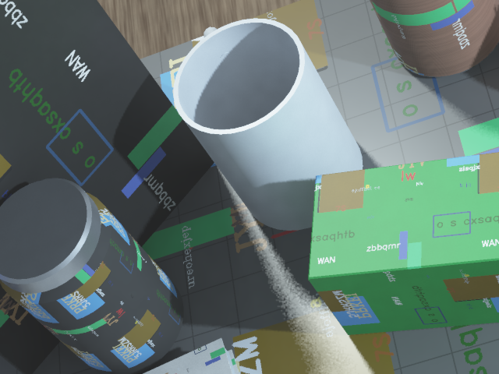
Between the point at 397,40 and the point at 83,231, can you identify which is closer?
the point at 83,231

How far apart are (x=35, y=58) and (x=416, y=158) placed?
245 millimetres

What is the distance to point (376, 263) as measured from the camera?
706 millimetres

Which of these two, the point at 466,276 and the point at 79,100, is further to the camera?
the point at 79,100

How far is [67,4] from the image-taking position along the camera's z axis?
73.1 cm

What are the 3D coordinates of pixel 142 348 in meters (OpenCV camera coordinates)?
(-0.064, 0.096, 0.790)

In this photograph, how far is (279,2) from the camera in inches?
80.39

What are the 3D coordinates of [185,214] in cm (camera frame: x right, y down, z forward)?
(-4.1, 1.8, 86.5)

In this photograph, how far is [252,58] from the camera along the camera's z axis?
0.808 meters

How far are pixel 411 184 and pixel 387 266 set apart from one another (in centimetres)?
5.1

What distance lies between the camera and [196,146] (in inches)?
33.81

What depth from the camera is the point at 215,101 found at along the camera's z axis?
815 millimetres

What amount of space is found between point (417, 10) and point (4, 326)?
313mm

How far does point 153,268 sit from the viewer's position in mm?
790

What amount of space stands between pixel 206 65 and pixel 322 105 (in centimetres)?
7.7

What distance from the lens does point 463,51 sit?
0.823 meters

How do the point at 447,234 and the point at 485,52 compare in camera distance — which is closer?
the point at 447,234

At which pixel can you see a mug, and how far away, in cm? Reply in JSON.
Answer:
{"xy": [273, 145], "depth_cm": 75.4}
